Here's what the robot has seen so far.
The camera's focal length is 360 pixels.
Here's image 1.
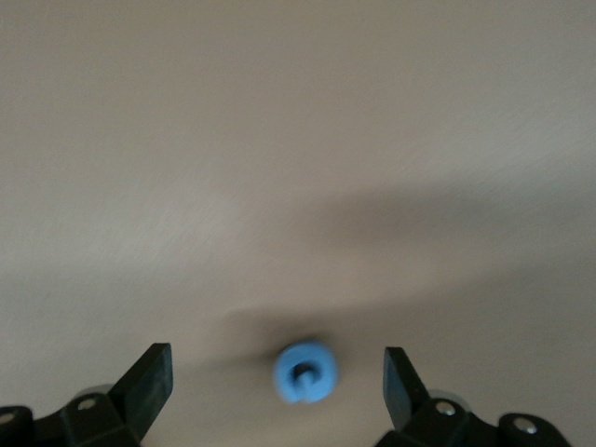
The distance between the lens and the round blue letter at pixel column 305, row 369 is 20.2 cm.
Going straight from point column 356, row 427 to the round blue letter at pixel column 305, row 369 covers 4.7 cm.
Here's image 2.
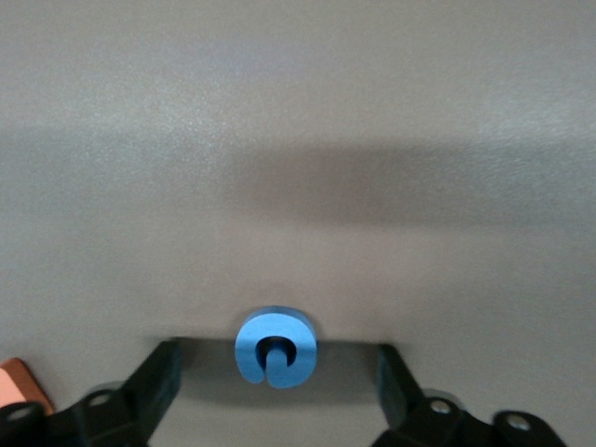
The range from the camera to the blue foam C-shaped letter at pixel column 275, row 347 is 14.0 cm.
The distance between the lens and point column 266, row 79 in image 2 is 12.6 cm.
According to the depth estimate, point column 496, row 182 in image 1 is 20.3 cm from the camera.
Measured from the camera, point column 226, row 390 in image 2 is 15.1 cm away.
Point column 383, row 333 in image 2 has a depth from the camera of 14.2 cm.
